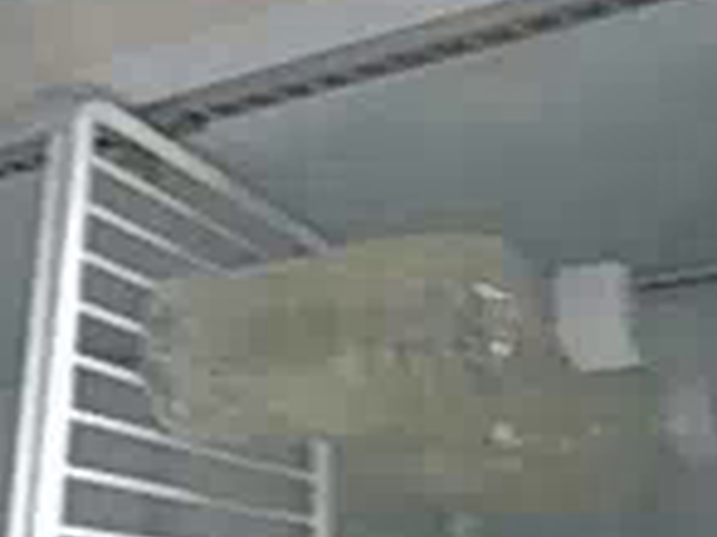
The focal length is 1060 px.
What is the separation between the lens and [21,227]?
0.470m

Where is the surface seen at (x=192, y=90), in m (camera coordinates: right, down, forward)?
(-0.057, -0.060, 0.352)

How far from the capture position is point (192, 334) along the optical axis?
349mm

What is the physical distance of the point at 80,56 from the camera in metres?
0.328

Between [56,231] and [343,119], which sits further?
[343,119]

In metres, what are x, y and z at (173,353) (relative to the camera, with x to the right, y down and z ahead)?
(-0.062, 0.028, 0.352)

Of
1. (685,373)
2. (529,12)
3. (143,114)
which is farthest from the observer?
(685,373)

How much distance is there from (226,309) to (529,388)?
0.097m

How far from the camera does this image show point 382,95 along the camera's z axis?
1.182 ft

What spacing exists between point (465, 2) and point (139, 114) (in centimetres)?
12.4

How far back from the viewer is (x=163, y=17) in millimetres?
311

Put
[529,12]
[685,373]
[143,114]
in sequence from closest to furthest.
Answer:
[529,12], [143,114], [685,373]

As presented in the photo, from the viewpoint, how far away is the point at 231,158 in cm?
40.5

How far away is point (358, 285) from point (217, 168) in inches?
4.20

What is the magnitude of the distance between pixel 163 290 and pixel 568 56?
0.506 ft

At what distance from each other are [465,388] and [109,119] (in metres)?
0.144

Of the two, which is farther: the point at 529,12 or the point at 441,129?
the point at 441,129

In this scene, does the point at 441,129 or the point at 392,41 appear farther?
the point at 441,129

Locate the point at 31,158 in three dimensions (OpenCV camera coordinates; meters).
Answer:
(-0.126, -0.042, 0.395)

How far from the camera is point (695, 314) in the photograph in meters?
0.580

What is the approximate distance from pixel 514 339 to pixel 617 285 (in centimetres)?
3.2

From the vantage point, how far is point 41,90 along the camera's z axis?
0.345 metres

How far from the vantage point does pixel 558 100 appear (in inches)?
14.62
